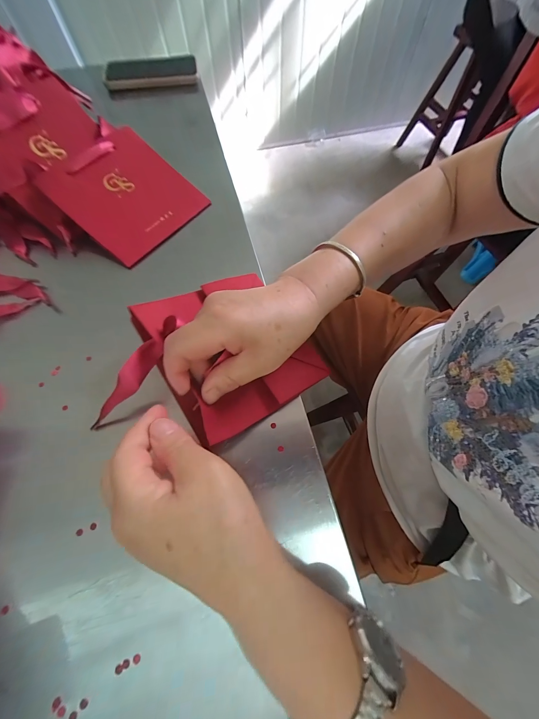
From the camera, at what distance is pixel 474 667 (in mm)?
761

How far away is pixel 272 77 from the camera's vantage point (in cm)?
151.4

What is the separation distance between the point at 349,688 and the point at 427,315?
1.522 feet

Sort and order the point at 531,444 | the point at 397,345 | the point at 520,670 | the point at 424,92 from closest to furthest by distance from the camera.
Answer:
the point at 531,444, the point at 397,345, the point at 520,670, the point at 424,92

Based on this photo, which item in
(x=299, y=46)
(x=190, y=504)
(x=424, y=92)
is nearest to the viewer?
(x=190, y=504)

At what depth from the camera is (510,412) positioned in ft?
0.68

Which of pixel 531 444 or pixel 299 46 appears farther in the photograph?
pixel 299 46

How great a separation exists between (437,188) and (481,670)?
48.41 inches

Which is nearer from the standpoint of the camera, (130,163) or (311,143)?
(130,163)

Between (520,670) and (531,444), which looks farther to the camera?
(520,670)

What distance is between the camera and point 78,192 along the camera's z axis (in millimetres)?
313

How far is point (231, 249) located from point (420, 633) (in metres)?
1.20

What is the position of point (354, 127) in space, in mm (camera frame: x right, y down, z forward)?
(587, -1595, 1845)

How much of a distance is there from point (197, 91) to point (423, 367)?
601 mm

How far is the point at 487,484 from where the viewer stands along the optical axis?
0.656 ft

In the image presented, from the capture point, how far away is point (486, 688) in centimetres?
72.6

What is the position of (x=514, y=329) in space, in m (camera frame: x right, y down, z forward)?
(0.178, -0.022, 0.195)

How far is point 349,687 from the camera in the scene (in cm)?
12.1

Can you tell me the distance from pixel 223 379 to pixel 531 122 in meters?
0.29

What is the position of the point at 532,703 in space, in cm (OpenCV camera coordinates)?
(67.4, 88.3, 68.9)

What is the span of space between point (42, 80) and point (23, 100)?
42 millimetres

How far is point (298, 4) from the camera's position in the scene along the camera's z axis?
4.439 ft

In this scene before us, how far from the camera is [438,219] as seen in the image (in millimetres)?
249
